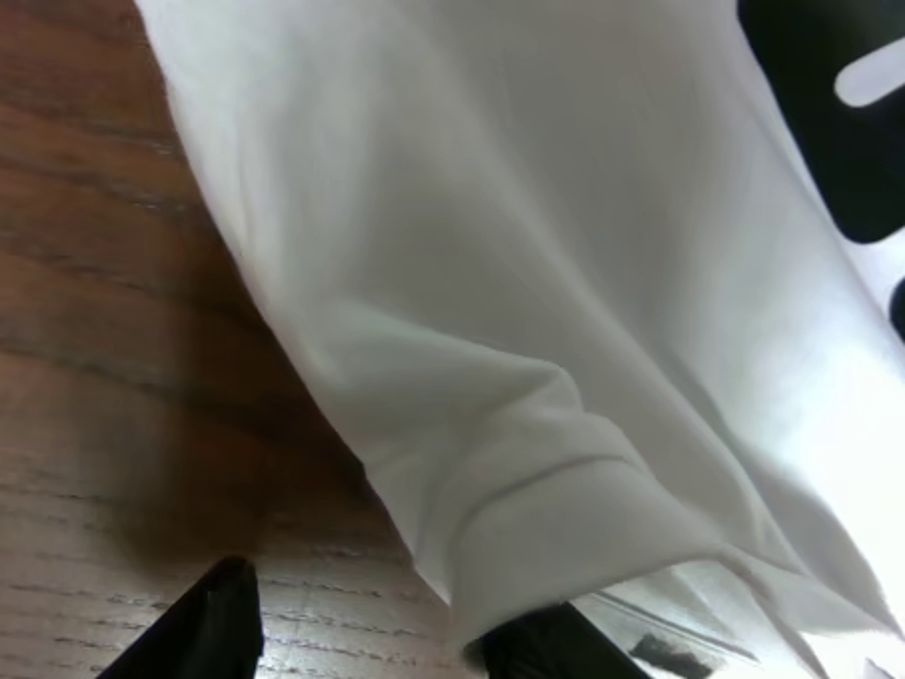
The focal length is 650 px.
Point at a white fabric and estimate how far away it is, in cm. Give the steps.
Location: (622, 390)
Endpoints: (366, 470), (826, 216)
Span in pixels = sqrt((826 - 366)^2 + (470 - 216)^2) = 525 px
Physical span: about 8.5 cm
Depth = focal length * physical span / span in pixels = 650 * 8.5 / 525 = 10.5 cm
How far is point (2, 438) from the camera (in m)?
0.101
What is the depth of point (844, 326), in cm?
10.6
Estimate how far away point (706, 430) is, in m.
0.107
